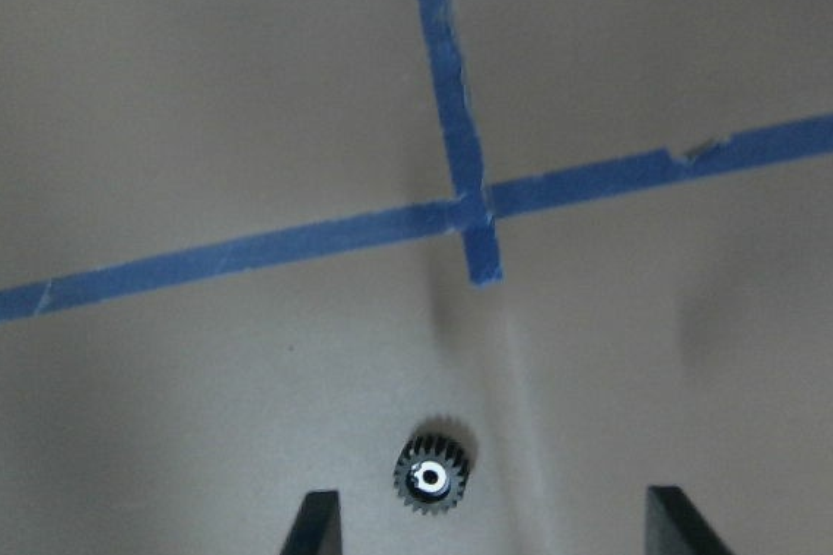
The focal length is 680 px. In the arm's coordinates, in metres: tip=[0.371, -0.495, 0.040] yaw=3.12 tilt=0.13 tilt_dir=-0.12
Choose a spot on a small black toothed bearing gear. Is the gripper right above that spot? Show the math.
Small black toothed bearing gear: at (432, 466)
Going straight down, the gripper lands at: (500, 449)
Offset right in the picture ≈ -0.019 m
Offset up in the picture ≈ -0.003 m
Picture right, in the arm's axes = (cos(yaw), sin(yaw)) = (cos(3.12), sin(3.12)) = (-1.000, 0.022)
Picture up, in the arm's axes = (-sin(yaw), cos(yaw)) = (-0.022, -1.000)
Move = offset right × picture right + offset up × picture up = -0.019 × (-1.000, 0.022) + (-0.003) × (-0.022, -1.000) = (0.019, 0.003) m
Goal = tip + move = (0.371, -0.495) + (0.019, 0.003) = (0.390, -0.492) m
Distance to move = √(0.019² + 0.003²) = 0.019 m
Lined up (within 0.02 m)? 0.019 < 0.02, so yes
